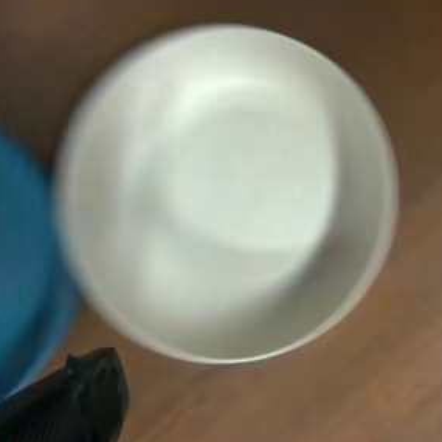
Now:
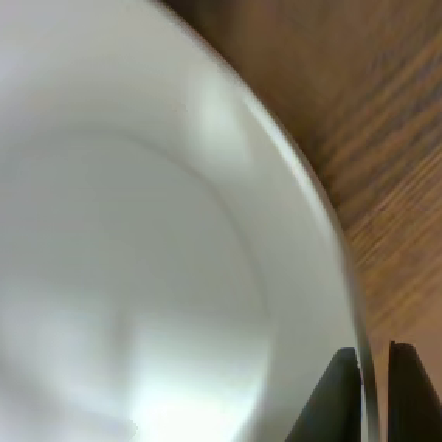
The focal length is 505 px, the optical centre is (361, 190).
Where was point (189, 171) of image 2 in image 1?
[343, 172]
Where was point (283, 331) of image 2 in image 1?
[383, 243]
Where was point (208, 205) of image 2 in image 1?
[350, 187]
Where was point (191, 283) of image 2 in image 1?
[338, 223]
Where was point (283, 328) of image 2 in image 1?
[383, 242]
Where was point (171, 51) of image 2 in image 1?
[345, 121]
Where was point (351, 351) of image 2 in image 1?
on the gripper
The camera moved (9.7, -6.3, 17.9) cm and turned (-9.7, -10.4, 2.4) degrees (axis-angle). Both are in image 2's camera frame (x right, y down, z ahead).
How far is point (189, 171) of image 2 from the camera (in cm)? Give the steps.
Match in image 1: (343, 172)
Lens distortion: small
Without the rotation = (343, 172) rotated by (9.7, 10.4, -2.4) degrees = (433, 83)
Shift in x = 433 - 189 = 244 px
Pixels from centre = 433 - 361 = 72 px
Depth = (focal length * move right - pixels from centre * move ahead) / shift = (505 * 9.7 - 72 * 17.9) / 244 = (4898.5 - 1288.8) / 244 = 3609.7 / 244 = 14.8 cm
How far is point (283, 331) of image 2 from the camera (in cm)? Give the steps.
Match in image 1: (383, 243)
Lens distortion: small
Without the rotation = (383, 243) rotated by (9.7, 10.4, -2.4) degrees = (477, 154)
Shift in x = 477 - 283 = 194 px
Pixels from centre = 477 - 361 = 116 px
Depth = (focal length * move right - pixels from centre * move ahead) / shift = (505 * 9.7 - 116 * 17.9) / 194 = (4898.5 - 2076.4) / 194 = 2822.1 / 194 = 14.5 cm
